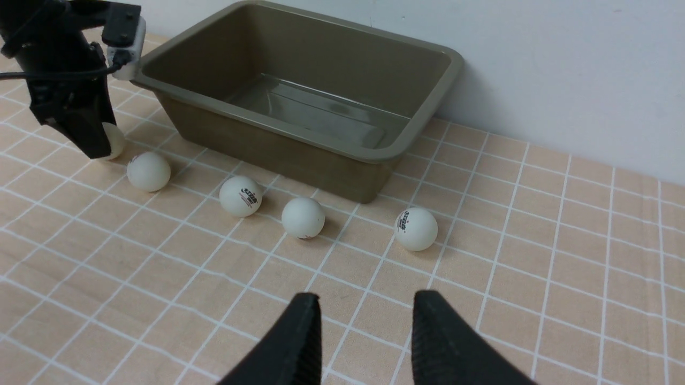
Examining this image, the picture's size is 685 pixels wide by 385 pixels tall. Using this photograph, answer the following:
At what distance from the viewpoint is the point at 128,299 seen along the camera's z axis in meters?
0.41

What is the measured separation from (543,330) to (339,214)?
21.3cm

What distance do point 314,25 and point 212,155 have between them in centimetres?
20.4

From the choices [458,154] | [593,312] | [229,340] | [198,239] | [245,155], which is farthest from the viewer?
[458,154]

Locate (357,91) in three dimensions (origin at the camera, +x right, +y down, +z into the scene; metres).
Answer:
(0.006, -0.142, 0.623)

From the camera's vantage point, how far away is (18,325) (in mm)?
386

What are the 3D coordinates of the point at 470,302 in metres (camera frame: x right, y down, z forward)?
(0.101, 0.088, 0.419)

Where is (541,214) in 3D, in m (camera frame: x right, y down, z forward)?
(0.194, 0.014, 0.500)

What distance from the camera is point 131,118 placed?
589 millimetres

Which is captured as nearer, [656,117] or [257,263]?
[257,263]

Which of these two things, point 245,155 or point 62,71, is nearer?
point 62,71

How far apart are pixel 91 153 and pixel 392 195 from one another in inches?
12.25

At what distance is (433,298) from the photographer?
0.355ft

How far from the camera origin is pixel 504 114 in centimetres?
58.2

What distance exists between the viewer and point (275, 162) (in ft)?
1.66

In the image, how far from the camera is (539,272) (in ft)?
1.46

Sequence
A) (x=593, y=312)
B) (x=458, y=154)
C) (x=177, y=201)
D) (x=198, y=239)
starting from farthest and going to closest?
(x=458, y=154) → (x=177, y=201) → (x=198, y=239) → (x=593, y=312)

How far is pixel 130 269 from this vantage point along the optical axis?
1.412 feet

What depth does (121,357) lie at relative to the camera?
14.58 inches

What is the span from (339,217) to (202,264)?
137mm

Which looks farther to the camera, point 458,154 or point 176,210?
point 458,154

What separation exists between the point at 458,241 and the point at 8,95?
1.910 ft

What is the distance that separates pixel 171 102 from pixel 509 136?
0.39m
